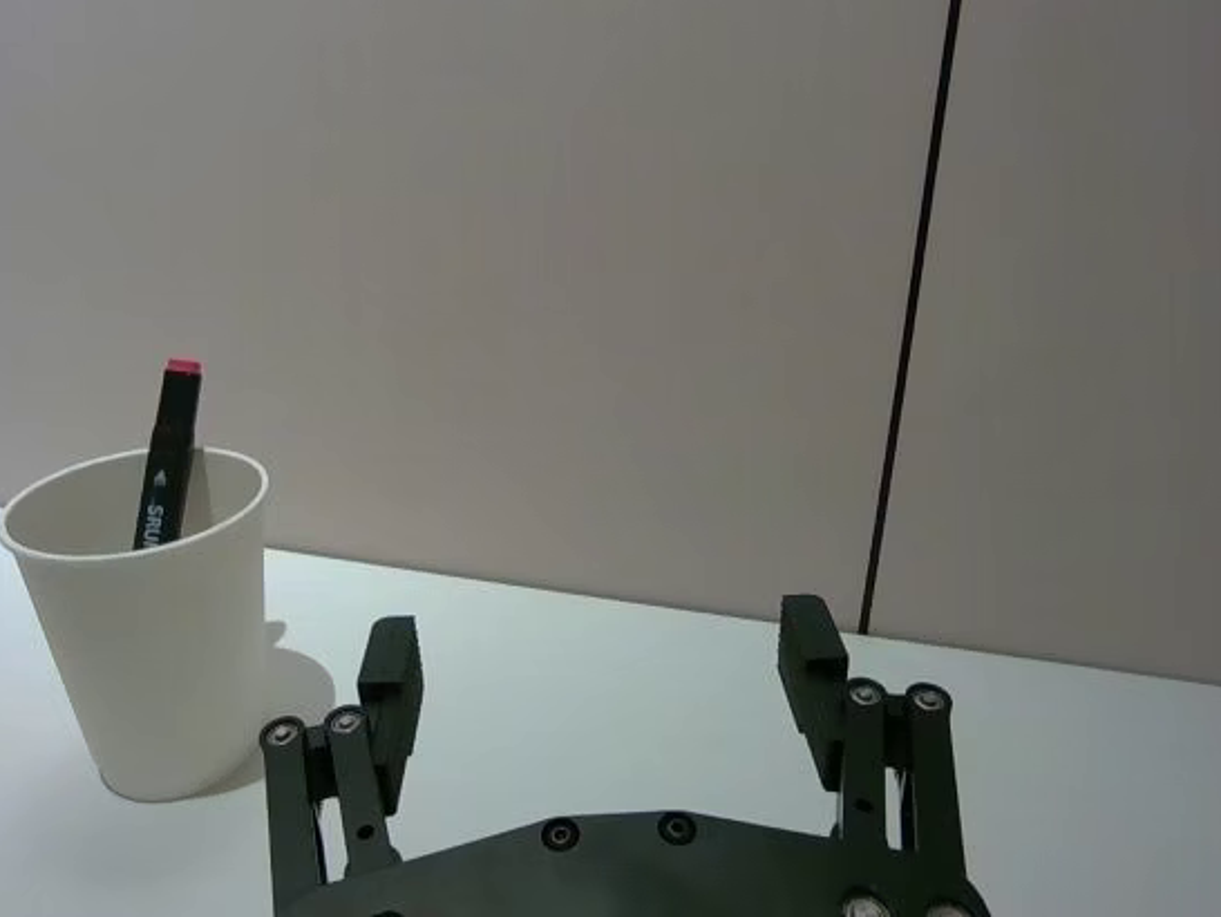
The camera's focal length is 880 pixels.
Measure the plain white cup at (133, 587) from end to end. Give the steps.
Physical size ≈ 13.1 cm
Edge pixels: (133, 452), (133, 797)
Size in the image = 797 - 452 = 345 px
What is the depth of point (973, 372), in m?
0.373
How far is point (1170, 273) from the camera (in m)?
0.341
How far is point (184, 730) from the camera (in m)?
0.320
